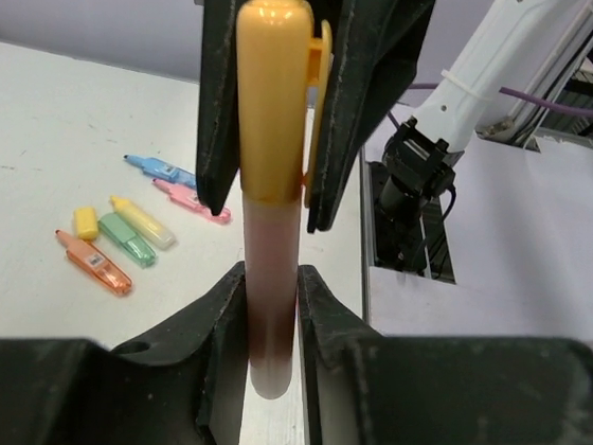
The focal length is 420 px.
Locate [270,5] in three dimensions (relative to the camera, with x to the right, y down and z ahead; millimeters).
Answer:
(-5, -40, 77)

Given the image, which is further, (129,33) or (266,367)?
(129,33)

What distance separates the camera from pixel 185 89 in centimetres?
70.8

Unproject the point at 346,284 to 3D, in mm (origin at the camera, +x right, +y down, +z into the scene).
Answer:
(14, 18, 118)

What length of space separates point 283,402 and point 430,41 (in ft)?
2.047

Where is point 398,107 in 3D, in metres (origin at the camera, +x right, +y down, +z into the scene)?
(0.194, -0.219, 0.794)

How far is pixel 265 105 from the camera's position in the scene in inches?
3.33

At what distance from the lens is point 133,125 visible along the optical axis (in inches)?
24.48

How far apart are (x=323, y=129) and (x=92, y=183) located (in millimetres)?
523

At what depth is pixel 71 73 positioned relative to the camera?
67.5cm

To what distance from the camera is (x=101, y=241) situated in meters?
0.481

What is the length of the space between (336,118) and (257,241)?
43mm

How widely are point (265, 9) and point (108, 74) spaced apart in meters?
0.722

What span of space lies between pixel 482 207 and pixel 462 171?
0.083 meters

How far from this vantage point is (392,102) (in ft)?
0.429

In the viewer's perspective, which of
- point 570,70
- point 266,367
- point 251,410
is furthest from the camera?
point 570,70

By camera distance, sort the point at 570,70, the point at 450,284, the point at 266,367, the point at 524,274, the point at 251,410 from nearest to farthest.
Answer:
the point at 266,367, the point at 251,410, the point at 450,284, the point at 524,274, the point at 570,70

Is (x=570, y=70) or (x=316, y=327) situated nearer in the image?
(x=316, y=327)

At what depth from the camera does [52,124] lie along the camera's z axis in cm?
59.0

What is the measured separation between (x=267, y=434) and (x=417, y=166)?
336 millimetres

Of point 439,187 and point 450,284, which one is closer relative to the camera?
point 439,187

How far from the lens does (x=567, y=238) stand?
660 mm

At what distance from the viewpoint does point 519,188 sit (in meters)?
0.720
